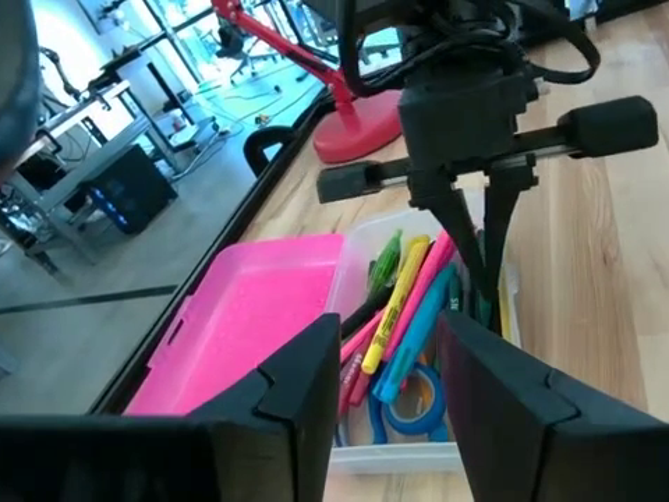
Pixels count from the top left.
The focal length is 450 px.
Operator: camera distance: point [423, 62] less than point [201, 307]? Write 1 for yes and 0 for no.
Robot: 1
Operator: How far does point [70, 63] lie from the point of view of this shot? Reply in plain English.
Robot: Somewhere near 3579 mm.
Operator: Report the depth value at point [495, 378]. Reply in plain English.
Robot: 71 mm.
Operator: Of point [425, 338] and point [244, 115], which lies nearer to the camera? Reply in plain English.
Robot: That's point [425, 338].
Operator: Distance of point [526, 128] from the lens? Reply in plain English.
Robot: Point [526, 128] sits about 461 mm away.
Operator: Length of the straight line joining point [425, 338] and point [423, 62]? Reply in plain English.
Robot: About 161 mm apart.
